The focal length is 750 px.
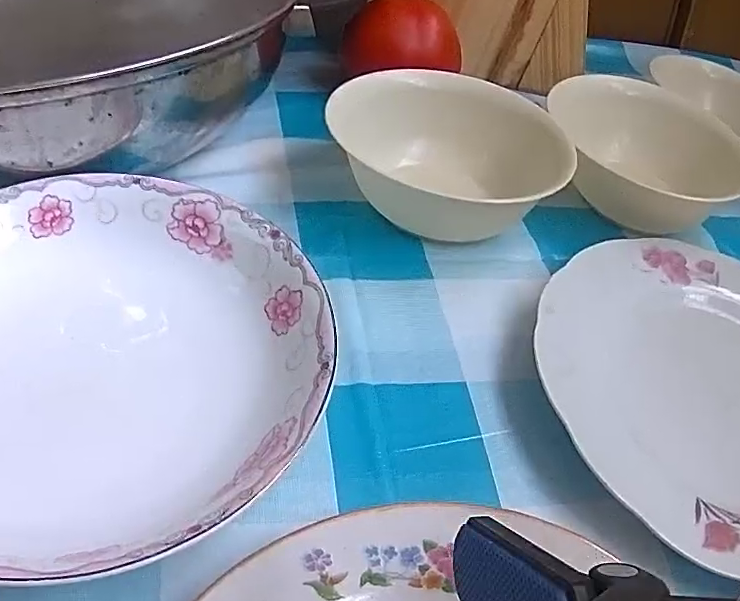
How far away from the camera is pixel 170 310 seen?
0.903ft

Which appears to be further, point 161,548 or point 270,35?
point 270,35

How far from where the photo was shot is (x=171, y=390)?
0.250 metres

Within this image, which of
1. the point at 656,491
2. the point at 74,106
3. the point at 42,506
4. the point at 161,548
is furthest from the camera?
the point at 74,106

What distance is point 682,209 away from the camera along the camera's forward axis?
0.330m

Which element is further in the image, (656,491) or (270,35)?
(270,35)

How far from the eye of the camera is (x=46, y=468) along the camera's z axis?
0.220 m

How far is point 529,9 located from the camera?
1.423 ft

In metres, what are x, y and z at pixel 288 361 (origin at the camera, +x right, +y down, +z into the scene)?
(-0.027, 0.020, 0.247)

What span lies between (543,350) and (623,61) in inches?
13.79

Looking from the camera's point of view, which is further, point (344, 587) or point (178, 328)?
point (178, 328)

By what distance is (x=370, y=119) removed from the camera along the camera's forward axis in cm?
35.3

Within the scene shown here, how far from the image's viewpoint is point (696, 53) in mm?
561

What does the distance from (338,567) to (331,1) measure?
293 mm

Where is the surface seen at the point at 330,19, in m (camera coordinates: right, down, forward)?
(-0.017, -0.151, 0.384)

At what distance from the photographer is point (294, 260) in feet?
0.871

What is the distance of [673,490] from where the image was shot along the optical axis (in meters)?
0.239

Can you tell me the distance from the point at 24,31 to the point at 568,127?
26.8 cm

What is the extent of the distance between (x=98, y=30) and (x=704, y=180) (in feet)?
1.020

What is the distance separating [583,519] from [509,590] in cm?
13.5

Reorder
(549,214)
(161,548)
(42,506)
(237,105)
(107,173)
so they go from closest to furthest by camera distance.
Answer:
1. (161,548)
2. (42,506)
3. (107,173)
4. (237,105)
5. (549,214)

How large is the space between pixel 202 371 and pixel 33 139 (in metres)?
0.116

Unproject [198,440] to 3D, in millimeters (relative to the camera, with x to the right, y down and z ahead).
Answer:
(-55, 45, 235)
